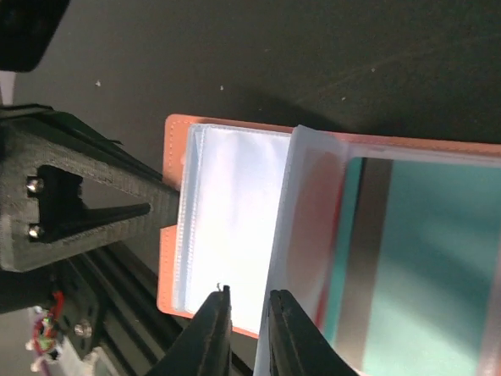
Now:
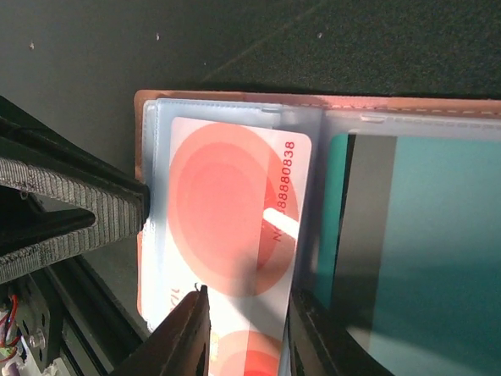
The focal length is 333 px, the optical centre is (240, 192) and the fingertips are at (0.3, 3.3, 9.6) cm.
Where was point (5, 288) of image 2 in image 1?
[51, 285]
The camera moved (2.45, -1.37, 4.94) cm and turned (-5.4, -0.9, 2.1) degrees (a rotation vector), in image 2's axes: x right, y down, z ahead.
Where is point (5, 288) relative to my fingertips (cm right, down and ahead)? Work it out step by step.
In image 1: (51, 285)
Lens distortion: small
With the camera's turn undone = (51, 285) rotated by (5.4, 0.9, -2.1) degrees = (65, 258)
Shift in x = 65 - 5 = 60 px
Pixels from centre = 65 - 240 = -175 px
Depth = (focal length * move right - pixels from centre * move ahead) / shift = (333 * 2.45 - (-175) * 4.94) / 60 = (815.85 - (-864.5)) / 60 = 1680.35 / 60 = 28.0 cm
Right of the camera: about -20.1 cm
Down from the camera: about 8.2 cm
From the fingertips = (right, down, depth) - fingertips = (-20.1, 8.2, 28.0) - (0.3, 3.3, 9.6) = (-20.4, 4.9, 18.4) cm
Would the fingertips close on that exact spot? no
